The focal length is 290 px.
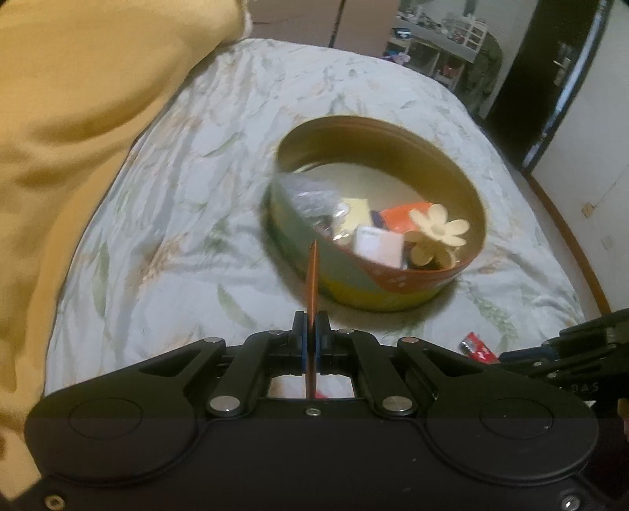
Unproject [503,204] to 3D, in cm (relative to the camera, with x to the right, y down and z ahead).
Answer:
(39.0, -9.0, 51.1)

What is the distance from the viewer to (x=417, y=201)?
0.46 metres

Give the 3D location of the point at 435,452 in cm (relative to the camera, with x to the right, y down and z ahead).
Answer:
(2.3, 3.9, 4.3)

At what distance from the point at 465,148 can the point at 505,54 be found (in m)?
2.91

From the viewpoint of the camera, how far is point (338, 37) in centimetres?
184.2

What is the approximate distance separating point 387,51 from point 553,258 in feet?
7.36

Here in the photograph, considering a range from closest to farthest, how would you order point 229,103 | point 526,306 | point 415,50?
1. point 526,306
2. point 229,103
3. point 415,50

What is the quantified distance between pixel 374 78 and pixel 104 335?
34.46 inches

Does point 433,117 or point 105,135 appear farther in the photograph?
point 433,117

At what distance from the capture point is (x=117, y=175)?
346 mm

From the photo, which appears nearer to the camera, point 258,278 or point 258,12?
point 258,278

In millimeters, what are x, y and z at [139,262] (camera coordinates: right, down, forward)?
(-195, 16, 285)

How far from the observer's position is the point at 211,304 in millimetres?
287

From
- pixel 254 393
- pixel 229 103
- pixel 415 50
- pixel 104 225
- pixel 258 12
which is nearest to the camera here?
pixel 254 393

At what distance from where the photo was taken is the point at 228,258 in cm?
32.4

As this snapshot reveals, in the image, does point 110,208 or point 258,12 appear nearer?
point 110,208

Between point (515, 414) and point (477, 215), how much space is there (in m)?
0.38

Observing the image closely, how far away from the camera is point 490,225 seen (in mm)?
455

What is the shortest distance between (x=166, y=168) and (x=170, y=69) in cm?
22.5

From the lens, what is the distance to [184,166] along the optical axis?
390 millimetres

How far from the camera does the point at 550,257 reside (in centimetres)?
44.5

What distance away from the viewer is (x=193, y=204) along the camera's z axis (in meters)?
0.36

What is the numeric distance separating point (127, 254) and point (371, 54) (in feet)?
7.88
